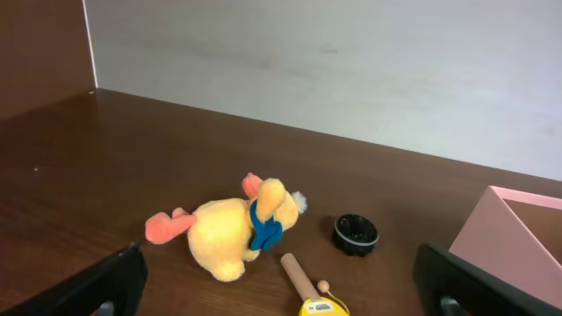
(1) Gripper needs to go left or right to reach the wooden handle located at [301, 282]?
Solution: Right, no doubt.
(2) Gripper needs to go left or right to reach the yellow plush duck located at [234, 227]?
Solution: Left, no doubt.
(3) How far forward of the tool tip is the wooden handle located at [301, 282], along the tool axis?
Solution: Looks like 12.4 cm.
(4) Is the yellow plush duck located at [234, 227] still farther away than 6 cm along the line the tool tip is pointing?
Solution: Yep
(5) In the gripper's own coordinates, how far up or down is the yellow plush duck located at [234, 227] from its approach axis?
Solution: It's 10.3 cm down in the gripper's frame.
